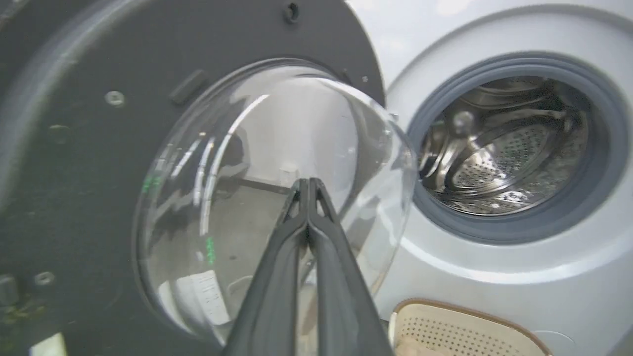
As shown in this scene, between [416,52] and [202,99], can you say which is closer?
[202,99]

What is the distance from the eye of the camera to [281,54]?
0.198m

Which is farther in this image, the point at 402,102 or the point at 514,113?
the point at 514,113

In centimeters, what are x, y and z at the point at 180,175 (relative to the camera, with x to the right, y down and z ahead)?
(-8.8, 0.2, 15.9)

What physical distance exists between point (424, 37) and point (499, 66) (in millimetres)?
123

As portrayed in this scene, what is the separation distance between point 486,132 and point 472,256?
41.6cm

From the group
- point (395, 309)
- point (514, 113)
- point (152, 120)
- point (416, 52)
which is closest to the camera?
point (152, 120)

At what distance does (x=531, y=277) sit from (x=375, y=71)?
49.4cm

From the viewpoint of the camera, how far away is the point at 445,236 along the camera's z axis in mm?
495

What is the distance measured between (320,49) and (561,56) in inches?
14.70

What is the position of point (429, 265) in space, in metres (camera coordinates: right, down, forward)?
(0.243, 0.197, 0.509)

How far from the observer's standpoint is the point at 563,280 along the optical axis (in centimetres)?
42.0

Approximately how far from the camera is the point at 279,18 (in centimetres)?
19.0

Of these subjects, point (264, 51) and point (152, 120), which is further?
point (264, 51)

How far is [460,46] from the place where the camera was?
37.2 cm

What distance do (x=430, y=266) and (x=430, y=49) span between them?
1.386 feet

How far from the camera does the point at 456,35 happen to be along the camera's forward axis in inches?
14.28

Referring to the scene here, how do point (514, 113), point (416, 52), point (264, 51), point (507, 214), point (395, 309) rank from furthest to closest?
point (514, 113) → point (395, 309) → point (507, 214) → point (416, 52) → point (264, 51)

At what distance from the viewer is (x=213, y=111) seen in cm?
16.6

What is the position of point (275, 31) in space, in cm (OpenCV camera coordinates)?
(-3.0, -11.1, 19.0)

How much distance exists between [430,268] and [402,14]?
0.487m

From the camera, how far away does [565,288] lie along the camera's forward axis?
0.423 metres

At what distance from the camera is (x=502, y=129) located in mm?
688
